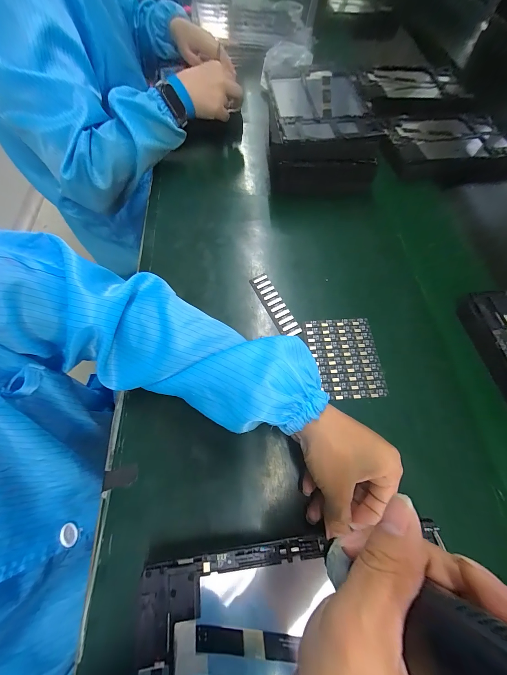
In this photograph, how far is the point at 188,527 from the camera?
0.234 meters

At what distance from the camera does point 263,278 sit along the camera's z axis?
34.6 centimetres

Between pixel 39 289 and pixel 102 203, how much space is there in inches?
12.05

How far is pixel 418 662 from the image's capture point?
0.090 metres

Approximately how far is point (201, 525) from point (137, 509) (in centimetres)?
6.1

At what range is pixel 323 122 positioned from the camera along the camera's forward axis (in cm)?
37.5

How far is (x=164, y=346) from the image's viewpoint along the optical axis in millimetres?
226

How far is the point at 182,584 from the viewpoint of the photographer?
196 millimetres

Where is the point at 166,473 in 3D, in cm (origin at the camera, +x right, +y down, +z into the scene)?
(-8.6, 13.4, 25.2)

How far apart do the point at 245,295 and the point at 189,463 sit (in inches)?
8.14

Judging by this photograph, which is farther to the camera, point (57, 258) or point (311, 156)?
point (311, 156)

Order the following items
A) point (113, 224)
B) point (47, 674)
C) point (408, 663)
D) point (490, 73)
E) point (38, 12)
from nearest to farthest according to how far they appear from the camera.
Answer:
1. point (408, 663)
2. point (47, 674)
3. point (38, 12)
4. point (113, 224)
5. point (490, 73)

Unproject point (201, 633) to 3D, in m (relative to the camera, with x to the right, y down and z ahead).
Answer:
(-0.038, 0.217, 0.187)

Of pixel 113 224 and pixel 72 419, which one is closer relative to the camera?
pixel 72 419

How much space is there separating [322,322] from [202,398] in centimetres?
18.2

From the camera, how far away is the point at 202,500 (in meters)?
0.243

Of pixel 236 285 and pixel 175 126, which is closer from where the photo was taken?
pixel 236 285

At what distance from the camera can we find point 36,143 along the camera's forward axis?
0.360 metres

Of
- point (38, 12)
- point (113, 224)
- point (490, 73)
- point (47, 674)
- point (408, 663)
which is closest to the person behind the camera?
point (408, 663)

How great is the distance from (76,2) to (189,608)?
65.7 centimetres

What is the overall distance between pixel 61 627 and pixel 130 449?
15.0cm

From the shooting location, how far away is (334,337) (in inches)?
12.34

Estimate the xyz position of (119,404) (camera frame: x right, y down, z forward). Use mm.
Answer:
(-146, 72, 278)
